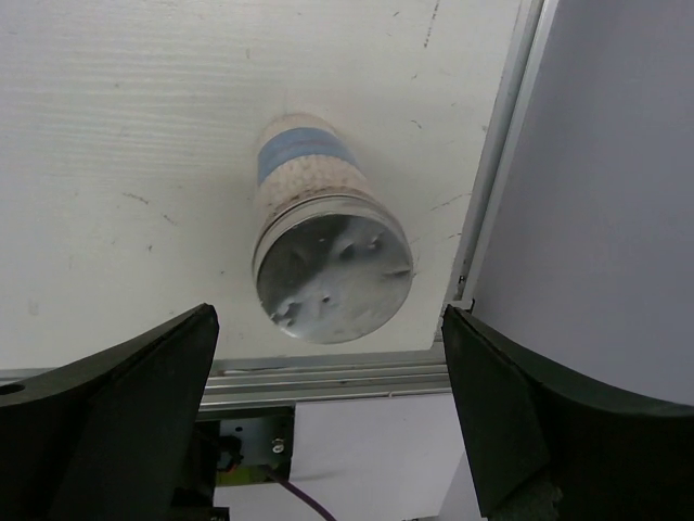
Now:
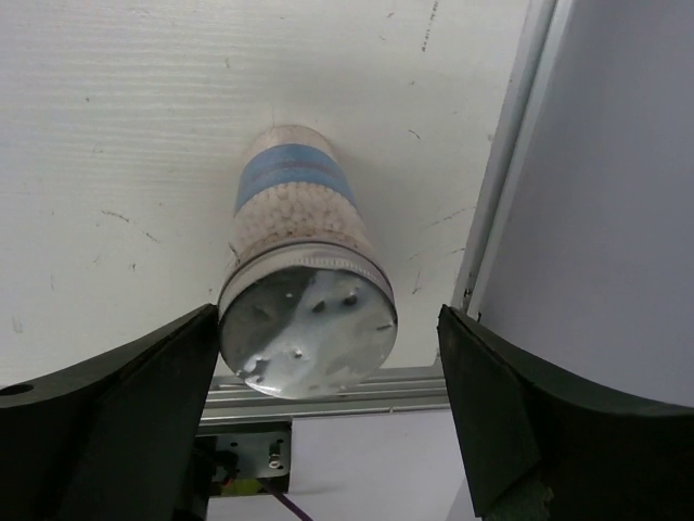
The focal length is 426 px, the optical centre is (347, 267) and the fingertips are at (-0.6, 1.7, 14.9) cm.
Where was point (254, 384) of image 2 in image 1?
[286, 328]
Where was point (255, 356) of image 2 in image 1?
[288, 299]
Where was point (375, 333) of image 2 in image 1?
[395, 279]
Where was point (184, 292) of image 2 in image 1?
[198, 274]
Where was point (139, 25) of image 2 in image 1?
[169, 17]
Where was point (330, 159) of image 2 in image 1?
[340, 141]
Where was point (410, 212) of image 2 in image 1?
[409, 197]
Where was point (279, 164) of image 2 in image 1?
[297, 142]
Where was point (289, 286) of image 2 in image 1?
[322, 232]
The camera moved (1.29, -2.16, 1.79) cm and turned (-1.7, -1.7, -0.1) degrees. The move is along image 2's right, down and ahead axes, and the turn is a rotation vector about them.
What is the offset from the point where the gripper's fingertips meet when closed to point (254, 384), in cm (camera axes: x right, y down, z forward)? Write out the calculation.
Match in image 1: (286, 328)
Lens distortion: small
With the camera's turn undone = (286, 328) rotated by (1.7, 1.7, 0.1) degrees = (299, 315)
Disparity in y = 315 - 384 = -69 px
Pixels from centre = 315 - 267 = 48 px
Depth = (focal length * move down - pixels from centre * move ahead) / disparity = (426 * (-2.16) - 48 * 1.79) / (-69) = (-920.16 - 85.92) / (-69) = -1006.08 / (-69) = 14.6 cm
Right of the camera = (x - centre x) * depth / focal length = (254 - 347) * 14.6 / 426 = -3.2 cm
Down from the camera = (y - centre y) * depth / focal length = (384 - 267) * 14.6 / 426 = 4.0 cm
Offset = (right, down, depth) - fingertips = (-3.2, 4.0, 14.6) - (-0.6, 1.7, 14.9) = (-2.6, 2.3, -0.3) cm
Between the fingers? maybe
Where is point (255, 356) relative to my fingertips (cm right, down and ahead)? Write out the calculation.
Match in image 1: (288, 299)
Lens distortion: small
With the camera's turn undone = (288, 299) rotated by (1.7, 1.7, 0.1) degrees = (301, 286)
Disparity in y = 286 - 356 = -70 px
Pixels from centre = 286 - 267 = 19 px
Depth = (focal length * move down - pixels from centre * move ahead) / disparity = (426 * (-2.16) - 19 * 1.79) / (-70) = (-920.16 - 34.01) / (-70) = -954.17 / (-70) = 13.6 cm
Right of the camera = (x - centre x) * depth / focal length = (255 - 347) * 13.6 / 426 = -2.9 cm
Down from the camera = (y - centre y) * depth / focal length = (356 - 267) * 13.6 / 426 = 2.8 cm
Offset = (right, down, depth) - fingertips = (-2.9, 2.8, 13.6) - (-0.6, 1.7, 14.9) = (-2.3, 1.1, -1.3) cm
Between the fingers? maybe
